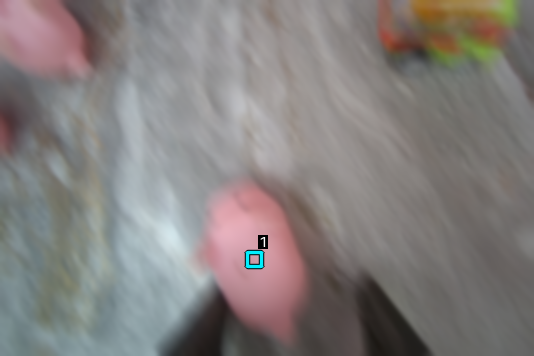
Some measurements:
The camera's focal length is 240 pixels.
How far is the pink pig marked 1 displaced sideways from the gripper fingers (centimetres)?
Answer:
left by 1.3 cm
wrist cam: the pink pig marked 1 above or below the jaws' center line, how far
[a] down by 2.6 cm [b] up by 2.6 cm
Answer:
[b]
